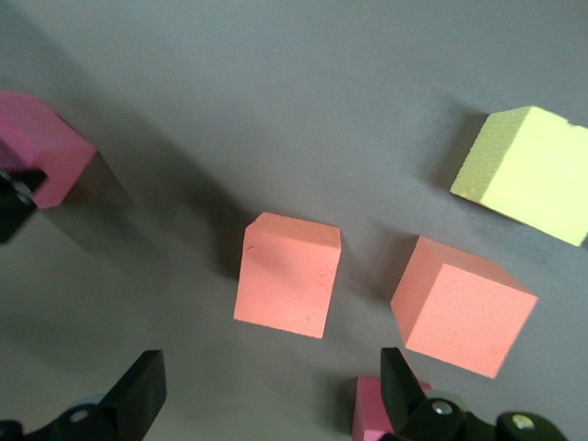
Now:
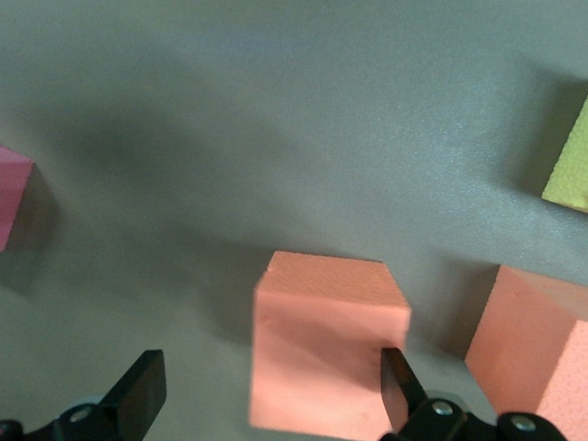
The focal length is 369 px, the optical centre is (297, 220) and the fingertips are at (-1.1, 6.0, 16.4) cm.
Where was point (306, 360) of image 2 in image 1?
[273, 278]
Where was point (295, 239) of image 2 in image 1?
[278, 205]
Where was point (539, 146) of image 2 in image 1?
[450, 155]
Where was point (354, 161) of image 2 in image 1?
[323, 153]
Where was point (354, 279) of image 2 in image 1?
[312, 232]
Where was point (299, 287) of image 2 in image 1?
[273, 230]
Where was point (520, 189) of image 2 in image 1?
[436, 184]
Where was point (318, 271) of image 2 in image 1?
[289, 225]
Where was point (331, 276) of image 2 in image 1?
[297, 228]
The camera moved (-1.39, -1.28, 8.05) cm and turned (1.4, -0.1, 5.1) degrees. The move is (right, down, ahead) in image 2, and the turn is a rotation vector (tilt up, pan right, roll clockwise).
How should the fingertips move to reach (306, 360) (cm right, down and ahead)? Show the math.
In image 1: (273, 278)
Lens distortion: small
With the camera's turn undone = (273, 278) rotated by (-1.4, 0.1, -5.1) degrees = (279, 289)
Parallax in y = 289 - 360 = -71 px
Pixels from centre = 289 - 220 = 69 px
Depth = (focal length * move down - pixels from centre * move ahead) / parallax = (369 * (-1.28) - 69 * 8.05) / (-71) = (-472.32 - 555.45) / (-71) = -1027.77 / (-71) = 14.5 cm
Right of the camera = (x - centre x) * depth / focal length = (306 - 297) * 14.5 / 369 = 0.4 cm
Down from the camera = (y - centre y) * depth / focal length = (360 - 220) * 14.5 / 369 = 5.5 cm
From the fingertips = (right, down, depth) - fingertips = (0.4, 5.5, 14.5) - (-1.1, 6.0, 16.4) = (1.5, -0.5, -1.9) cm
Between the fingers? yes
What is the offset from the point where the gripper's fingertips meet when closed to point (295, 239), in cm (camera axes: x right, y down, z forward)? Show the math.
In image 1: (278, 205)
Lens distortion: small
With the camera's turn undone = (278, 205) rotated by (-1.4, 0.1, -5.1) degrees = (278, 216)
Parallax in y = 216 - 239 = -23 px
Pixels from centre = 216 - 220 = -4 px
Depth = (focal length * move down - pixels from centre * move ahead) / parallax = (369 * (-1.28) - (-4) * 8.05) / (-23) = (-472.32 - (-32.2)) / (-23) = -440.12 / (-23) = 19.1 cm
Right of the camera = (x - centre x) * depth / focal length = (295 - 297) * 19.1 / 369 = -0.1 cm
Down from the camera = (y - centre y) * depth / focal length = (239 - 220) * 19.1 / 369 = 1.0 cm
From the fingertips = (right, down, depth) - fingertips = (-0.1, 1.0, 19.1) - (-1.1, 6.0, 16.4) = (1.0, -5.0, 2.7) cm
Between the fingers? no
